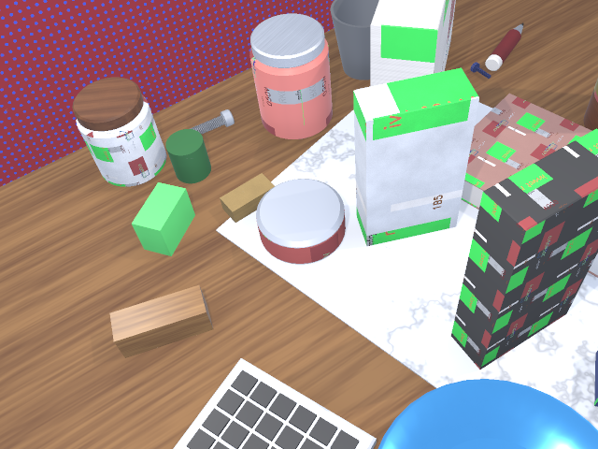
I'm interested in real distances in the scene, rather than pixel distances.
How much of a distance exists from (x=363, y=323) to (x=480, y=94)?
33.2 cm

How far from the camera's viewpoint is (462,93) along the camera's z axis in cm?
47.0

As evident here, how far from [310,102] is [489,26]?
300 millimetres

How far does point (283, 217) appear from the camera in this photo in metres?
0.575

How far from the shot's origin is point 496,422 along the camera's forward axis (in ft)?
1.526

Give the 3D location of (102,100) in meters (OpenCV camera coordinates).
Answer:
(-0.197, -0.124, 0.610)

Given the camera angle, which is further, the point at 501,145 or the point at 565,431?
the point at 501,145

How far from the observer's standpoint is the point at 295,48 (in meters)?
0.607

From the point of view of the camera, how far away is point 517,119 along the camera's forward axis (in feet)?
2.081

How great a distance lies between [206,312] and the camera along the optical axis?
0.530m

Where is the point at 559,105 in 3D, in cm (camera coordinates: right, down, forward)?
(29.3, -13.4, 68.6)

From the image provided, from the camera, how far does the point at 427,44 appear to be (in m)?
0.532

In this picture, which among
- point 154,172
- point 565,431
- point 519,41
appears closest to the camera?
point 565,431

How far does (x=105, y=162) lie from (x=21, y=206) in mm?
114

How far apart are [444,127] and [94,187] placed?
39.2 centimetres

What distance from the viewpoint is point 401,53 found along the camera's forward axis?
54.7 centimetres

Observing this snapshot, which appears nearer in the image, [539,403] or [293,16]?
[539,403]
